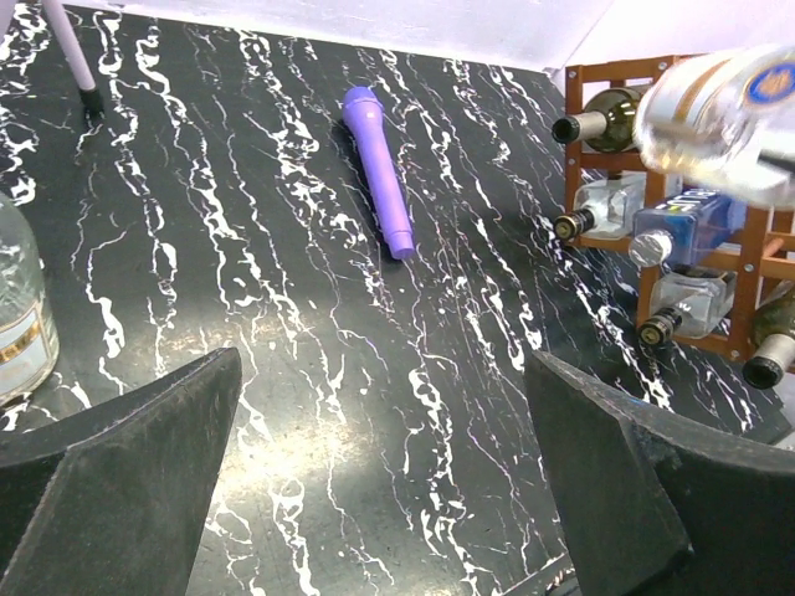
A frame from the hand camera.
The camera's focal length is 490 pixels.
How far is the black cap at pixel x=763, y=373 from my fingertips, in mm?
447
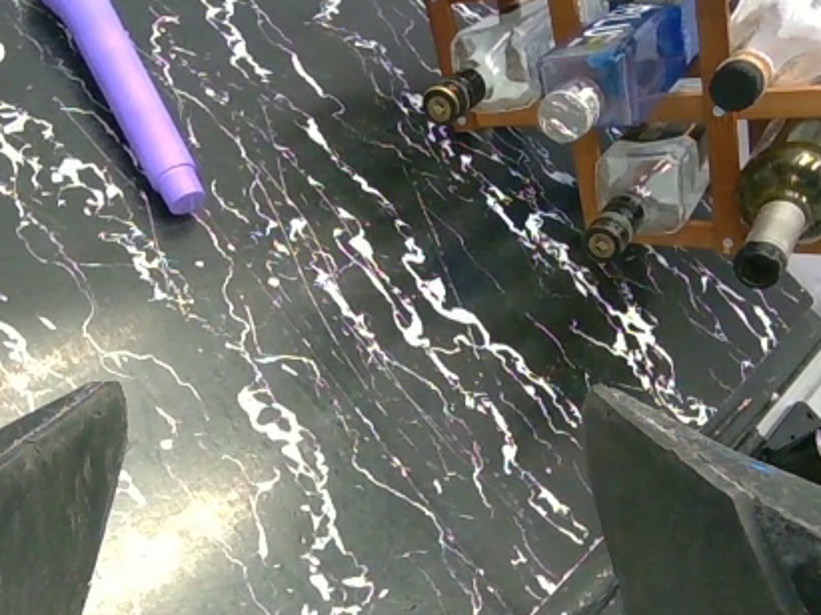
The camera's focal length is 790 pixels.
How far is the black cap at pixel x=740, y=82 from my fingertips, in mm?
396
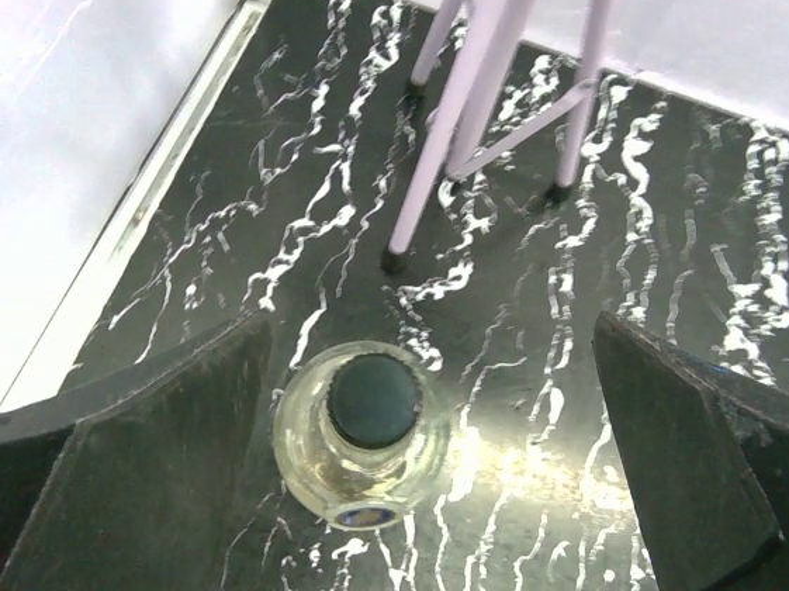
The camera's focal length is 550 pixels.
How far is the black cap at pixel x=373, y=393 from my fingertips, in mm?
30
